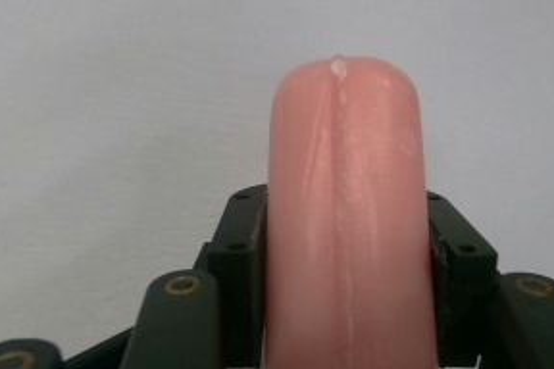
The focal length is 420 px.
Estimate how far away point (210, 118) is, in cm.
13.0
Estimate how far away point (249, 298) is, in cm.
8.0
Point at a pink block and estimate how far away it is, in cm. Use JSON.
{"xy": [351, 360], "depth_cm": 7.3}
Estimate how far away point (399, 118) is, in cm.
8.8
